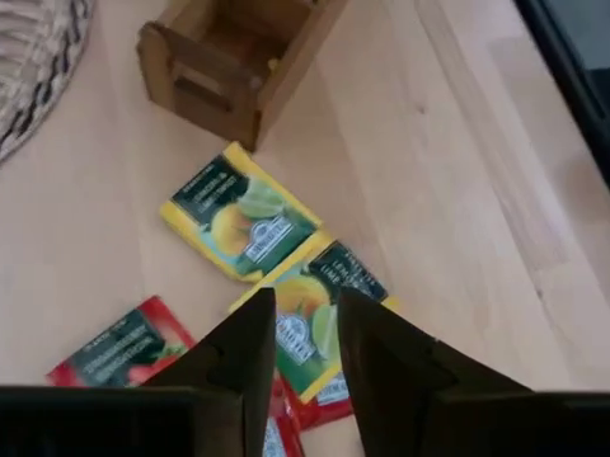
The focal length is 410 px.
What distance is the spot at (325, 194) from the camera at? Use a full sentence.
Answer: Seen from the camera, the spot at (325, 194) lies at a depth of 10.3 in.
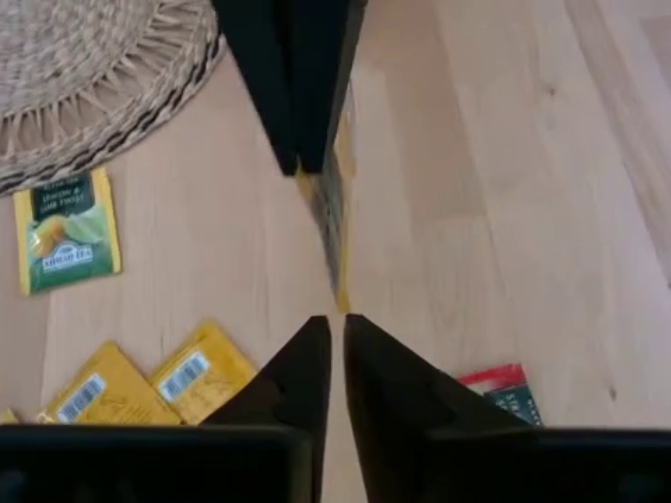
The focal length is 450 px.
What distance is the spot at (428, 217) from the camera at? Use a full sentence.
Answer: Seen from the camera, the spot at (428, 217) lies at a depth of 11.4 in.
